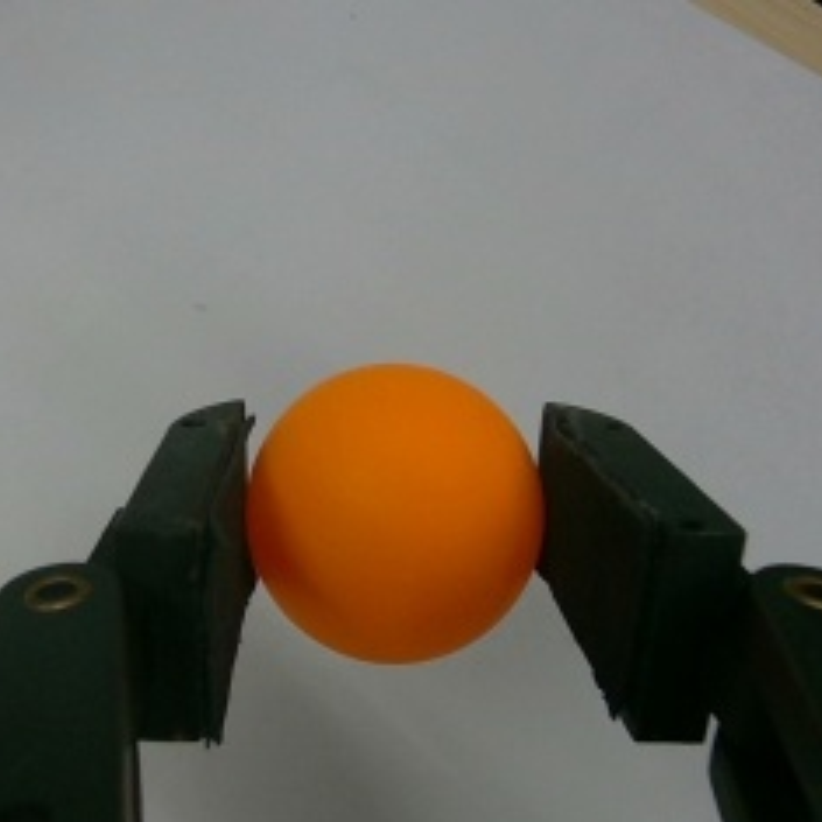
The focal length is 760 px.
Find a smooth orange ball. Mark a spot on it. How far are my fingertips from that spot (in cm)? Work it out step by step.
Where the fingertips would meet: at (391, 463), depth ≈ 11.2 cm
Smooth orange ball: at (397, 494), depth ≈ 7.9 cm
Ahead = object depth - fingertip depth = 7.9 - 11.2 = -3.3 cm
Right of the fingertips ≈ -0.2 cm
Down from the fingertips ≈ 0.1 cm
Total distance = sqrt(ahead^2 + right^2 + down^2) = sqrt((-3.3)^2 + (-0.2)^2 + 0.1^2) = 3.3 cm
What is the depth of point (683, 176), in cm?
24.7
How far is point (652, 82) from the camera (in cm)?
26.7
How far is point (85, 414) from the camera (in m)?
0.179
